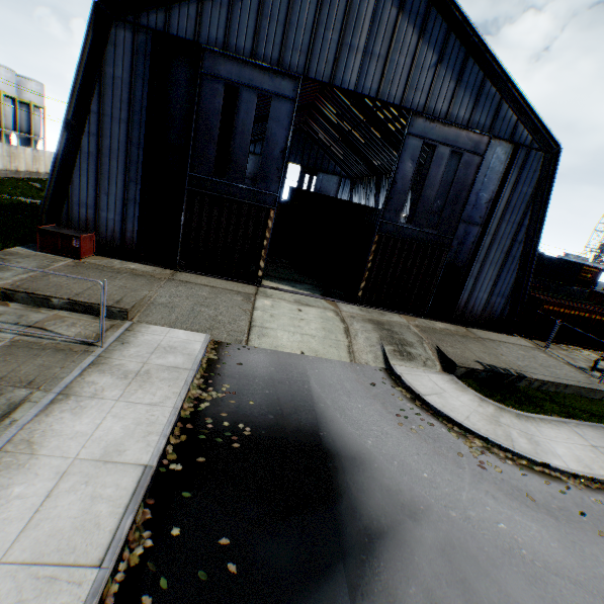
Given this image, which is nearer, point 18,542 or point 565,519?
point 18,542

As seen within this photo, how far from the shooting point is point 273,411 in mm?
9439

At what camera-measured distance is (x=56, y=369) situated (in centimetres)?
876

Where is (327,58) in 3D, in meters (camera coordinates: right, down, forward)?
(1.22, -11.50, 15.28)

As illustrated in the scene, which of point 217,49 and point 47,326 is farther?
point 217,49

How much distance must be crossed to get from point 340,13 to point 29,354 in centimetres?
1823

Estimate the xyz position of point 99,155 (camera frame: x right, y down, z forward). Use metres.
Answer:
(-9.76, -7.07, 15.84)

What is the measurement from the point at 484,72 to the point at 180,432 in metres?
20.5

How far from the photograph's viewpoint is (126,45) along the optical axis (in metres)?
14.5

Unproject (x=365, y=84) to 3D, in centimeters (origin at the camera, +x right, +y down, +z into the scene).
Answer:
(314, -1061, 1576)

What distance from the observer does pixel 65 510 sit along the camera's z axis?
550cm

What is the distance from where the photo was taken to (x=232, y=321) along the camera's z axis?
13.8 meters

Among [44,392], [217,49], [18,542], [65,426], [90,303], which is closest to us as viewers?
[18,542]

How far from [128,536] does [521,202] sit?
73.0 feet

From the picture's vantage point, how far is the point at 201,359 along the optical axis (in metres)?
10.9

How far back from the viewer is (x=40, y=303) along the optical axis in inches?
460

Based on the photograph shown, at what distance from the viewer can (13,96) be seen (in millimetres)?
44454

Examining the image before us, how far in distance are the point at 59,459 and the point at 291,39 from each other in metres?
17.9

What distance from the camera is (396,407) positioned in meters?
11.1

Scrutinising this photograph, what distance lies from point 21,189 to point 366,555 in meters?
41.4

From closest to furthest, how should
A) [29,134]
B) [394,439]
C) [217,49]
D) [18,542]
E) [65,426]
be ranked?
1. [18,542]
2. [65,426]
3. [394,439]
4. [217,49]
5. [29,134]

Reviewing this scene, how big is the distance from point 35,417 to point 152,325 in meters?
5.39
